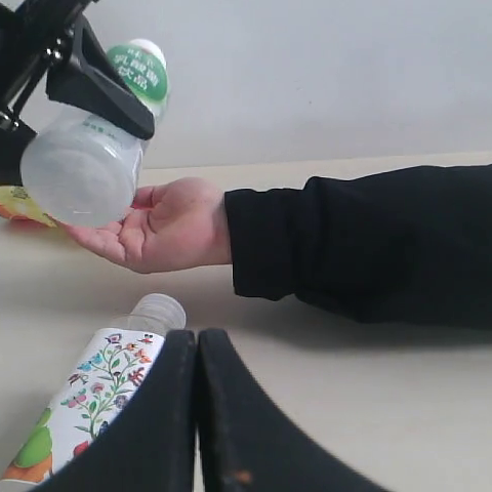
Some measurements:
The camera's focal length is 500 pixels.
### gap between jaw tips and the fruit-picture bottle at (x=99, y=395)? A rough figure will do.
7 inches

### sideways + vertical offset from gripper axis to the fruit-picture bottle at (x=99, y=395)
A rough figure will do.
left: 2 inches, then down: 4 inches

